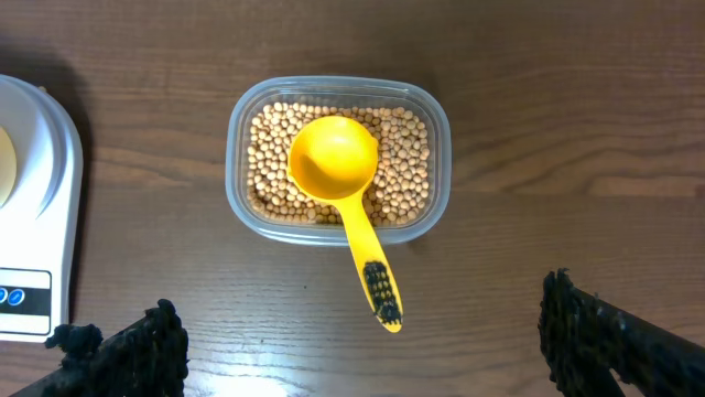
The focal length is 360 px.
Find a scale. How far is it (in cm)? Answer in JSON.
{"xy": [40, 205], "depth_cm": 28.8}
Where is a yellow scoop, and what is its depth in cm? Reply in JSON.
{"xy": [332, 170], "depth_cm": 26.9}
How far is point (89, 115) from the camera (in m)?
0.33
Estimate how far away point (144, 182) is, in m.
0.32
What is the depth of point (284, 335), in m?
0.32
